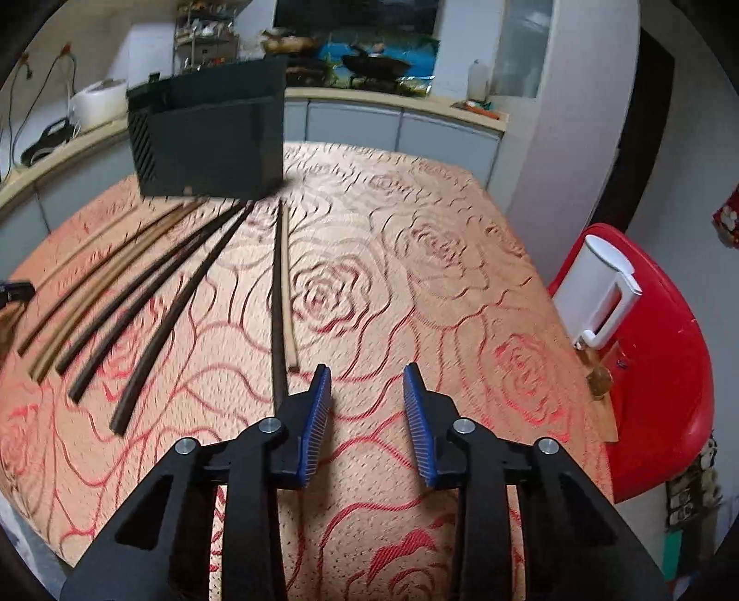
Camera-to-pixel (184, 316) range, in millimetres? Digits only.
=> 157
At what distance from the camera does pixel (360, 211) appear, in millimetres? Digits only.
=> 285
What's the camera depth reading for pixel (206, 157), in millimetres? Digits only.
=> 246
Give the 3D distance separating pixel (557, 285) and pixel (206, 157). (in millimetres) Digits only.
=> 842
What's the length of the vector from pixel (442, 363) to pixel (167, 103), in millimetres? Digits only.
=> 413
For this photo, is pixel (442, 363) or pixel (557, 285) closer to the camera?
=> pixel (442, 363)
